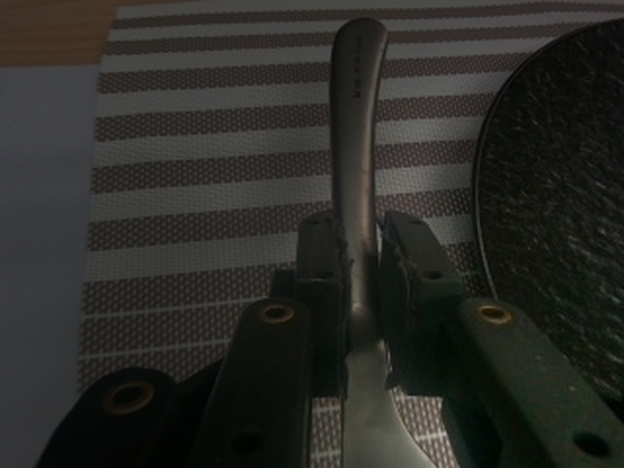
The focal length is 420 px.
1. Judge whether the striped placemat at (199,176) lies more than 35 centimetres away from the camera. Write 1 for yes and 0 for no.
0
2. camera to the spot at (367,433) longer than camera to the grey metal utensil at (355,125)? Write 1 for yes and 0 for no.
0
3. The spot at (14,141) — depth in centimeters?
16.4 centimetres or so.
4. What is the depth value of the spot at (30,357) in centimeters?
13.5 centimetres.
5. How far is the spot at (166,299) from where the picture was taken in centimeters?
The spot at (166,299) sits about 14.4 centimetres away.
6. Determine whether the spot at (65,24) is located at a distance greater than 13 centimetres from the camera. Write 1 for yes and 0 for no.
1
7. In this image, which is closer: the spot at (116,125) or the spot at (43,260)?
The closer one is the spot at (43,260).
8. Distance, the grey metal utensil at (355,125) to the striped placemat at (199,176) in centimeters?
About 7.6 centimetres apart.
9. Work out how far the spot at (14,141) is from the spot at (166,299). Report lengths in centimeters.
Best guess: 8.9 centimetres.
